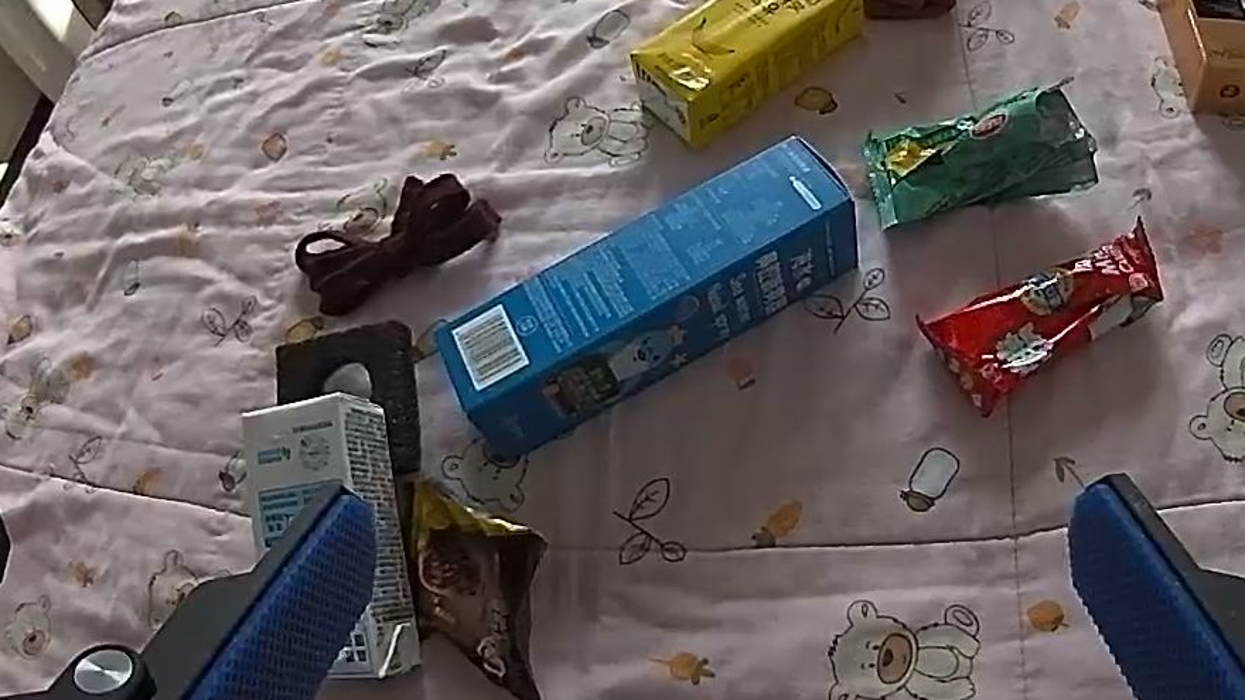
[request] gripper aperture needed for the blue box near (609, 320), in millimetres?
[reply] I'd say 61 mm.
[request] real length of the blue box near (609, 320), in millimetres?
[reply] About 174 mm, I think.
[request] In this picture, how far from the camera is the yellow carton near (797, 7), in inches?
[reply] Roughly 16.8 in from the viewpoint.
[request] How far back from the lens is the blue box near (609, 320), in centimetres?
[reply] It's roughly 33.1 cm from the lens.
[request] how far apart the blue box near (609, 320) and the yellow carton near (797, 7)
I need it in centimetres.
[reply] Approximately 19.5 cm.
